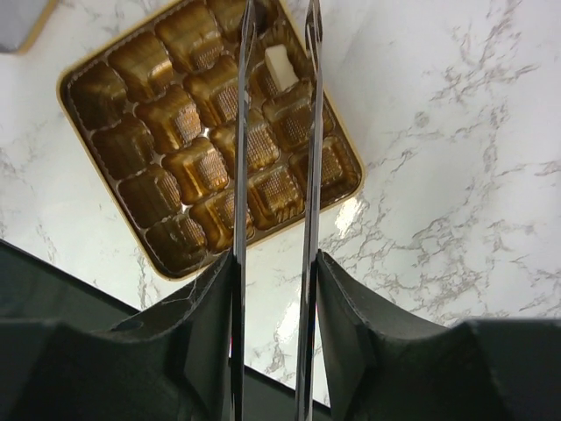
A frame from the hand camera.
Q: from the fingertips, is the cream-white chocolate under 42 centimeters away
Answer yes or no.
A: yes
